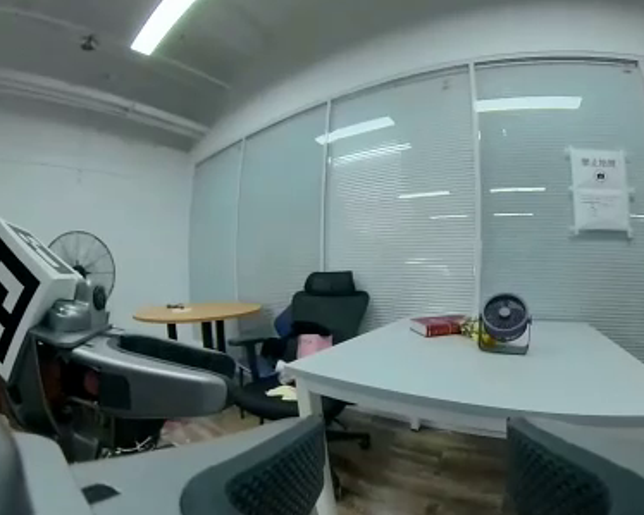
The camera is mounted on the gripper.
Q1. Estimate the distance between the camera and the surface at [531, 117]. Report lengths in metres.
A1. 1.13 m.

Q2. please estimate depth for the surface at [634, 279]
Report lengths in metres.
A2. 0.72 m.

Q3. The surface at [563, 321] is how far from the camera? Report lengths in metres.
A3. 0.95 m.

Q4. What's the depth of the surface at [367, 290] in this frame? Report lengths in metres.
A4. 1.75 m.

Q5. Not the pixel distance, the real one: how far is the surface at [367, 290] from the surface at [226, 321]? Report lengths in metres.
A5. 1.83 m.

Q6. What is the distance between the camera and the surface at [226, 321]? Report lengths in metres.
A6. 2.88 m.

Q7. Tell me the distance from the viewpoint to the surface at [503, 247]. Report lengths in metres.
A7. 1.21 m.

